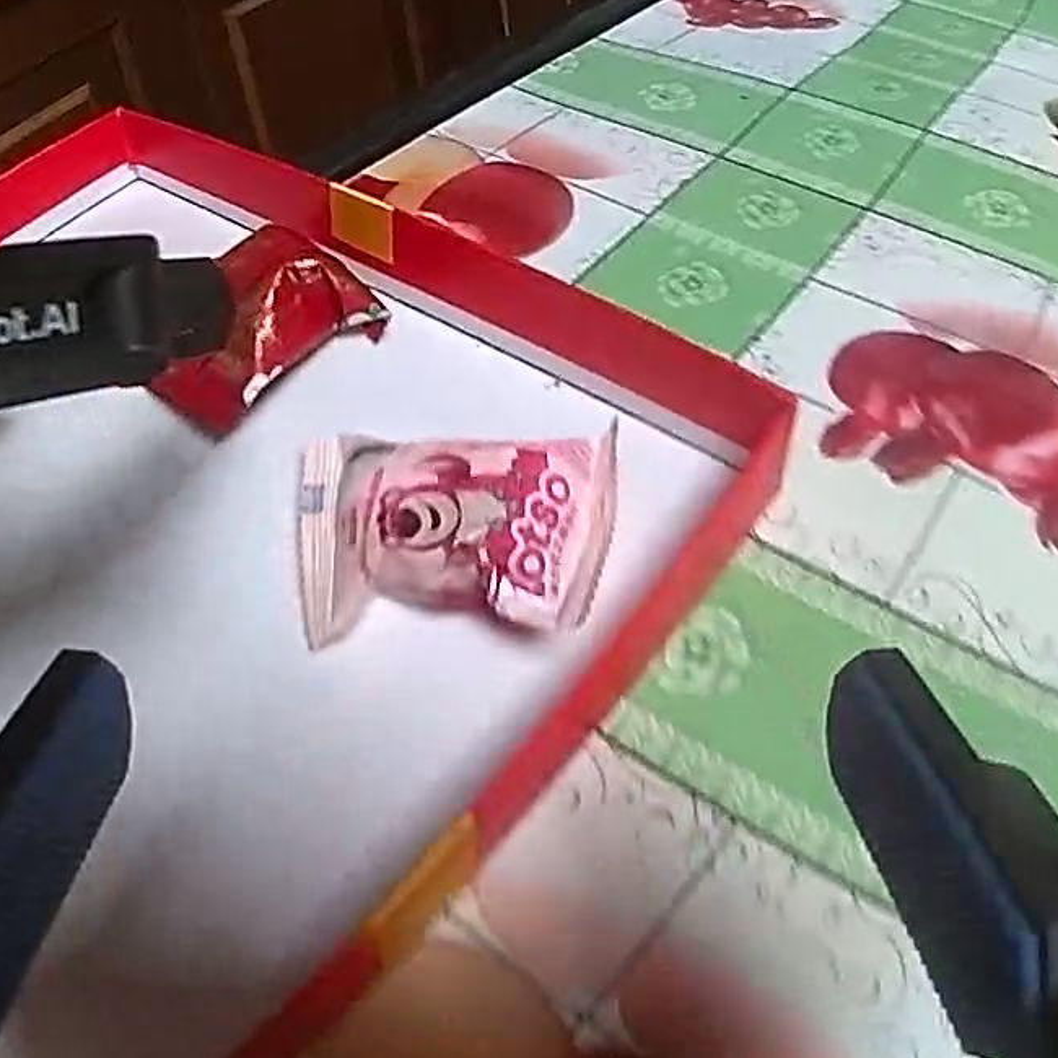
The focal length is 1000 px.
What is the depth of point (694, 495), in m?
0.226
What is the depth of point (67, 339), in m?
0.117
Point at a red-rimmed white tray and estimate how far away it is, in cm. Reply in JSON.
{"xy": [305, 806], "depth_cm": 18.0}
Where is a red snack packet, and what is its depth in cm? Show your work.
Pixel: (295, 300)
Opposite edges: (202, 428), (330, 257)
Size in pixels = sqrt((330 - 202)^2 + (428 - 257)^2) = 214 px
True size ≈ 5.7 cm
Depth = focal length * true size / size in pixels = 1000 * 5.7 / 214 = 26.6 cm
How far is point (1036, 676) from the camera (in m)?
0.182
